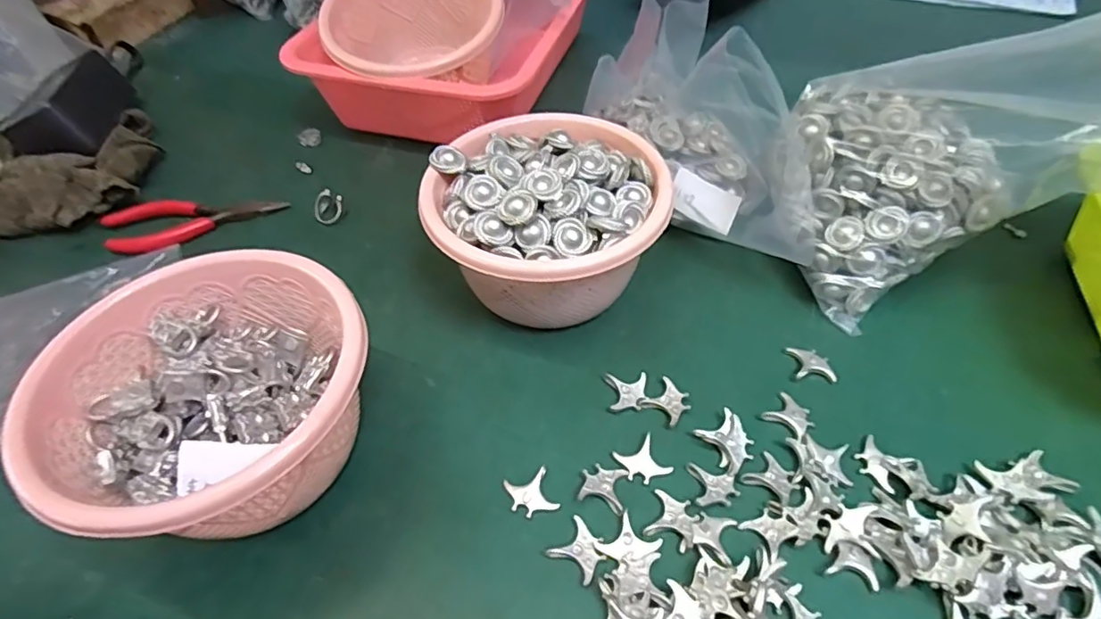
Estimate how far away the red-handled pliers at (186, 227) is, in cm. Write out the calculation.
Edges: (111, 251), (288, 202)
Physical size across the line of sight ≈ 14.7 cm
Size in pixels = √((288 - 111)² + (251 - 202)²) = 184 px
Focal length ≈ 570 px
Distance from the camera = focal length × physical size / size in pixels = 570 × 14.7 / 184 = 45.5 cm
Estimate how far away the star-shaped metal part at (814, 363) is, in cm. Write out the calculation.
Edges: (785, 349), (836, 382)
Physical size across the line of sight ≈ 3.7 cm
Size in pixels = √((836 - 785)² + (382 - 349)²) = 61 px
Distance from the camera = focal length × physical size / size in pixels = 570 × 3.7 / 61 = 34.6 cm
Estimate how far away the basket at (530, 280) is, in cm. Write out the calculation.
Edges: (417, 212), (671, 212)
Physical size across the line of sight ≈ 16.5 cm
Size in pixels = 671 - 417 = 254 px
Distance from the camera = focal length × physical size / size in pixels = 570 × 16.5 / 254 = 37.0 cm
